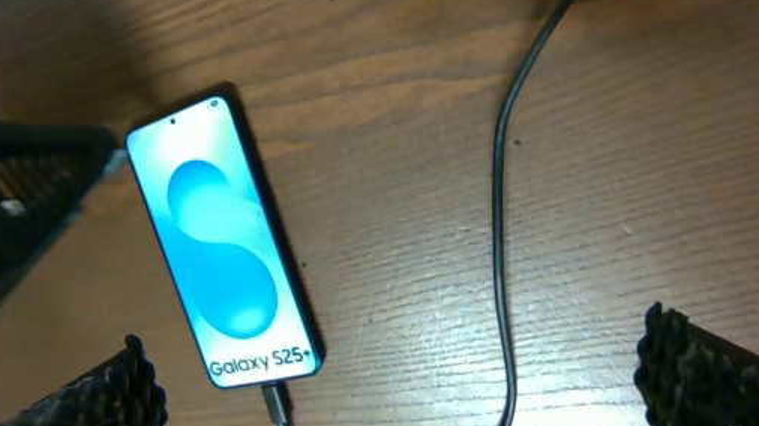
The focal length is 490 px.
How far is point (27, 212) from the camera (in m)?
0.187
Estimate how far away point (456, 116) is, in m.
0.227
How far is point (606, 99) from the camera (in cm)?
20.9
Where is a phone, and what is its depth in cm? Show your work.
Pixel: (192, 149)
Opposite edges: (177, 105), (269, 381)
Size in pixels = √((269 − 177)² + (381 − 105)²) = 291 px
Physical size ≈ 15.8 cm
Distance = focal length × physical size / size in pixels = 490 × 15.8 / 291 = 26.6 cm
